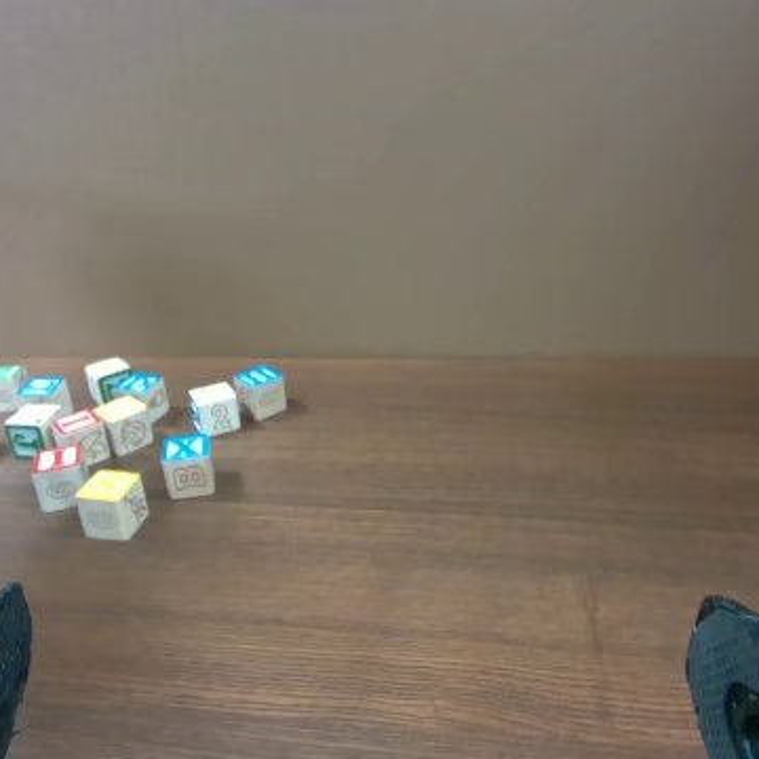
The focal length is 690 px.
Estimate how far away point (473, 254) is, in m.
0.582
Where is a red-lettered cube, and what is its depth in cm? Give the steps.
Location: (60, 475)
Endpoints: (54, 449), (66, 507)
Apparent size = √((66 - 54)² + (507 - 449)²) = 59 px
Real size ≈ 3.8 cm
Depth = focal length × real size / apparent size = 690 × 3.8 / 59 = 44.4 cm
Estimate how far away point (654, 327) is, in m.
0.591
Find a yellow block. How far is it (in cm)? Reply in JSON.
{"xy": [110, 483], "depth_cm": 41.0}
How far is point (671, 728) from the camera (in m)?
0.277
